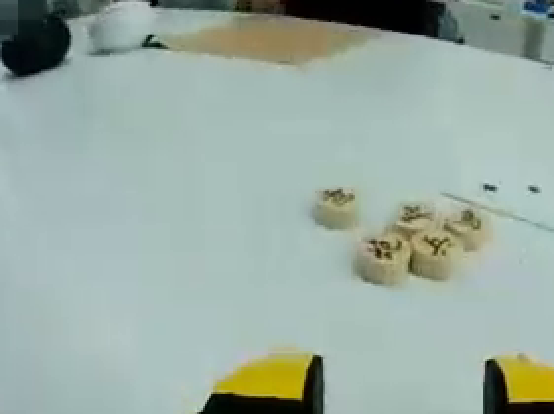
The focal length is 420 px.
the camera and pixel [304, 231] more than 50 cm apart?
Nope
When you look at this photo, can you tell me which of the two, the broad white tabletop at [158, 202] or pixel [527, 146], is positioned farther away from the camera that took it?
Pixel [527, 146] lies farther out.
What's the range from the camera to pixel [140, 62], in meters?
0.608 m or so.
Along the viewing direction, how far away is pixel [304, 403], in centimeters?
Pixel [304, 403] sits about 8.5 cm away.
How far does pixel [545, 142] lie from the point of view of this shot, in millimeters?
It's about 318 mm away.
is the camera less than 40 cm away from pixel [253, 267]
Yep
